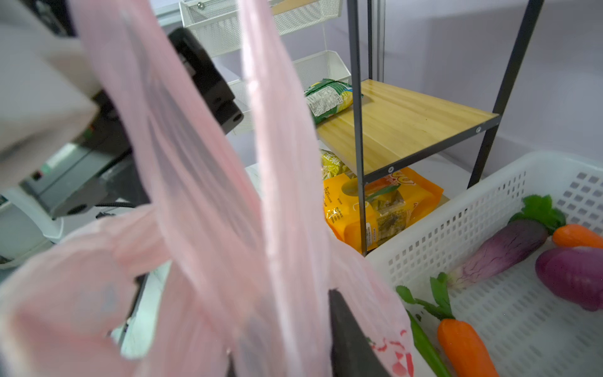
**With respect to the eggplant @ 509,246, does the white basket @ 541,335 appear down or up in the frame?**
Down.

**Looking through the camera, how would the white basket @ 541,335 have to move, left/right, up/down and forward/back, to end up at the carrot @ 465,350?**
10.0 centimetres to the left / 0.0 centimetres down / 2.0 centimetres back.

